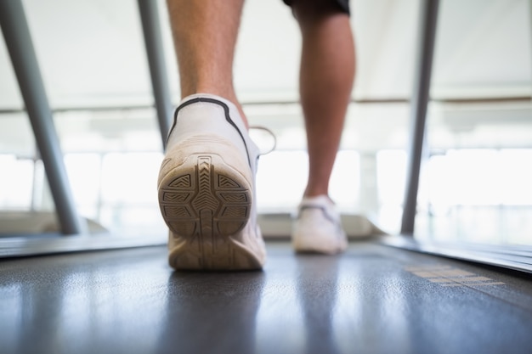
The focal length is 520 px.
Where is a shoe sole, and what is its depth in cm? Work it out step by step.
Location: (206, 215)
Edges: (194, 154), (218, 269)
Size in the image = sqrt((218 - 194)**2 + (269 - 154)**2) = 117 px
Real size ~ 11.5 cm
Distance from the camera = focal length * real size / size in the image = 520 * 11.5 / 117 = 51.1 cm
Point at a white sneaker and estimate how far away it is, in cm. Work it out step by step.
Location: (211, 188)
Edges: (202, 94), (217, 269)
Size in the image = sqrt((217 - 202)**2 + (269 - 94)**2) = 176 px
Real size ~ 17.5 cm
Distance from the camera = focal length * real size / size in the image = 520 * 17.5 / 176 = 51.7 cm
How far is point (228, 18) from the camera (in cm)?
59.5
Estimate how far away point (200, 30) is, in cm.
57.2
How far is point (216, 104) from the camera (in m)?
0.543
